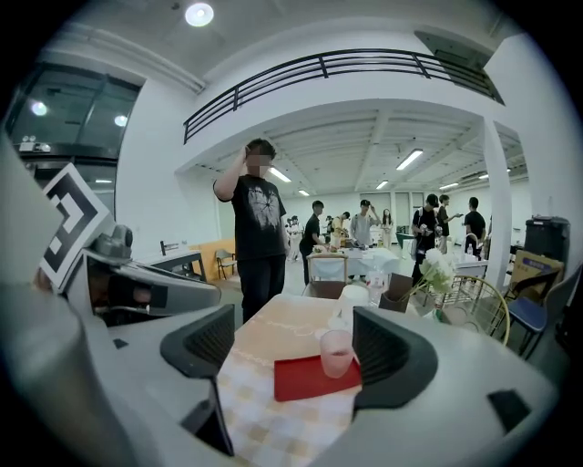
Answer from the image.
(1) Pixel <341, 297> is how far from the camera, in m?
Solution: 0.451 metres
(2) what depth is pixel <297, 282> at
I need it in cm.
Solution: 272.9 centimetres
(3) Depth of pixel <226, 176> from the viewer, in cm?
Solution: 64.7 centimetres
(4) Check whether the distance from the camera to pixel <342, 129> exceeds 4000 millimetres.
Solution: no
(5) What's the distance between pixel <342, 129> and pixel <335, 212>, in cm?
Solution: 320.3 centimetres
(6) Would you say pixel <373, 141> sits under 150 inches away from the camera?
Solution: yes
